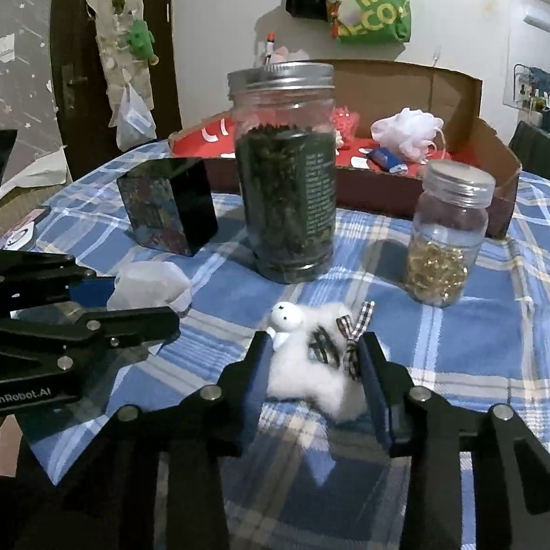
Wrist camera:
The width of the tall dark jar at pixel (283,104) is 5 cm.
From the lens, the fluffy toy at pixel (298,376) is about 12 cm away.
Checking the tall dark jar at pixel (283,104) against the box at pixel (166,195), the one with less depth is the tall dark jar.
